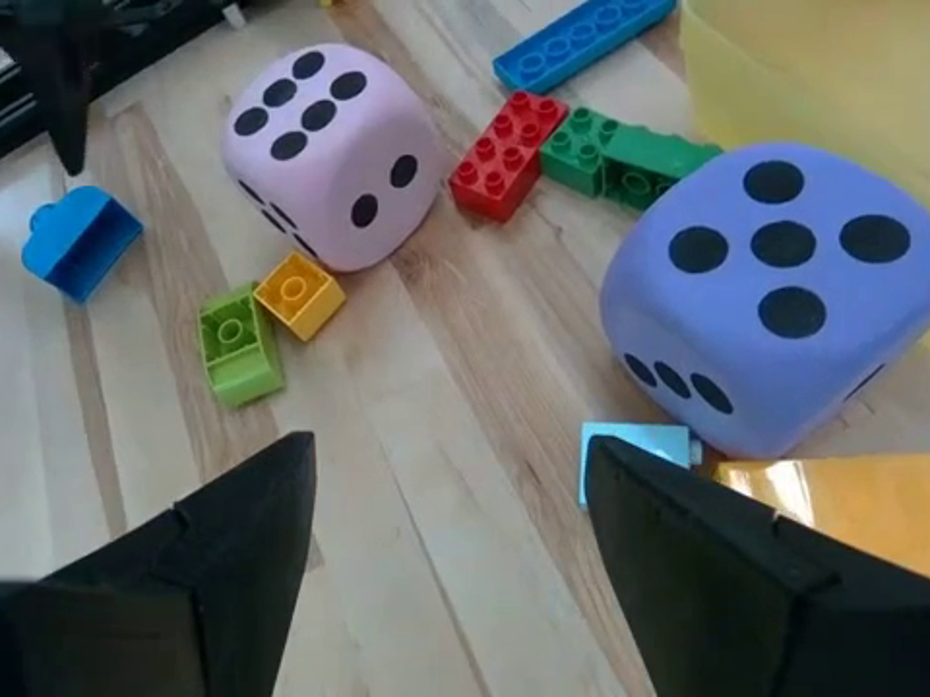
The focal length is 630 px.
Set the gripper width for the blue block at pixel <86, 229>: how wide is it?
That'd be about 54 millimetres.
Teleop here, how wide is the yellow block at pixel <301, 293> so I can set the jaws?
Looks like 39 millimetres.
Give me the range from the camera to the purple die at pixel <783, 279>.
Maybe 183 millimetres.
